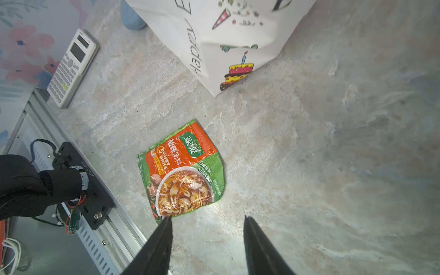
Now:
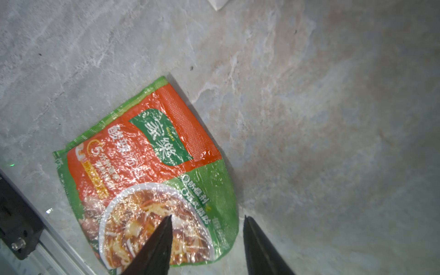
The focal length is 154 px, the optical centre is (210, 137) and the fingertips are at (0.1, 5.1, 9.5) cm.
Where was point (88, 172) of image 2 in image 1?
[156, 161]
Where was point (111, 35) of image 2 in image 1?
[172, 104]
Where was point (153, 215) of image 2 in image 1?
[184, 183]
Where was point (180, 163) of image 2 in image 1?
[199, 156]
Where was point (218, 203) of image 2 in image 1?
[216, 173]
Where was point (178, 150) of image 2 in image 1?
[198, 149]
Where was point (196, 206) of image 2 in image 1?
[205, 175]
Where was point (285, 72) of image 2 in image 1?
[239, 117]
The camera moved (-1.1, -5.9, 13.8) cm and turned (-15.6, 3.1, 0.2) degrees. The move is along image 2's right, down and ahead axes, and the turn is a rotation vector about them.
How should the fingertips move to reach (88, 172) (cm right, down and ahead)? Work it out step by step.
Same point in image 1: (156, 161)
Lens distortion: small
Without the rotation = (156, 161) rotated by (15.6, -3.1, -0.2) degrees = (147, 119)
Shift in x = 147 - 88 = 59 px
Pixels from centre = 147 - 210 = -63 px
Depth = (focal length * move right - pixels from centre * move ahead) / shift = (154 * (-1.1) - (-63) * 13.8) / 59 = (-169.4 - (-869.4)) / 59 = 700 / 59 = 11.9 cm
Right of the camera ≈ -9.4 cm
Down from the camera ≈ 2.5 cm
From the fingertips = (right, down, depth) - fingertips = (-9.4, 2.5, 11.9) - (0.1, 5.1, 9.5) = (-9.5, -2.6, 2.4) cm
Between the fingers? no
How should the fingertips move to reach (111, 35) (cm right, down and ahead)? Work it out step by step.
Same point in image 1: (172, 104)
Lens distortion: small
Without the rotation = (172, 104) rotated by (15.6, -3.1, -0.2) degrees = (158, 55)
Shift in x = 158 - 111 = 47 px
Pixels from centre = 158 - 210 = -52 px
Depth = (focal length * move right - pixels from centre * move ahead) / shift = (154 * (-1.1) - (-52) * 13.8) / 47 = (-169.4 - (-717.6)) / 47 = 548.2 / 47 = 11.7 cm
Right of the camera ≈ -7.5 cm
Down from the camera ≈ -7.2 cm
From the fingertips = (right, down, depth) - fingertips = (-7.5, -7.2, 11.7) - (0.1, 5.1, 9.5) = (-7.6, -12.3, 2.2) cm
Between the fingers? no
